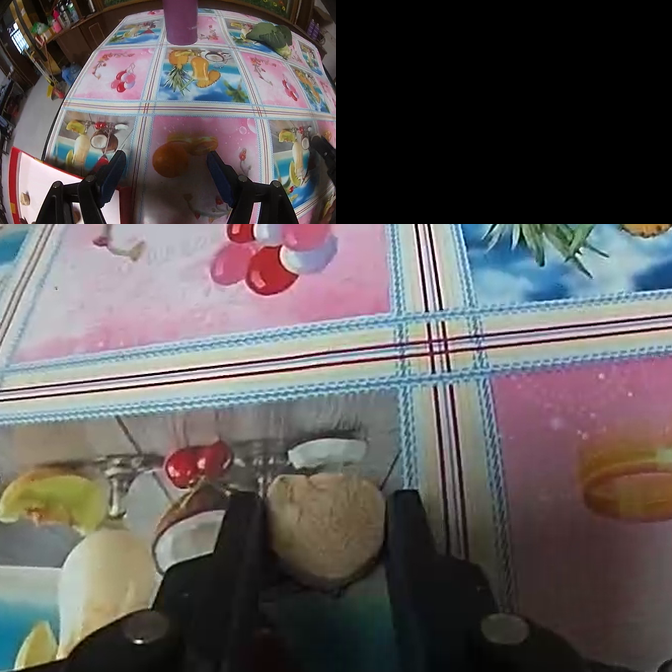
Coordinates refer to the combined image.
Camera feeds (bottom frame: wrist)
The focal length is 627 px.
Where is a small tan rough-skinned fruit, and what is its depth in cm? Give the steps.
Pixel: (327, 534)
Endpoints: (325, 472), (325, 589)
Size in pixels = 589 - 472 = 117 px
Real size ≈ 2.4 cm
Depth = focal length × real size / size in pixels = 627 × 2.4 / 117 = 12.9 cm
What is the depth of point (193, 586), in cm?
8.7
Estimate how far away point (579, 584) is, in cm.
11.2
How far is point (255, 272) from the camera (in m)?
0.187
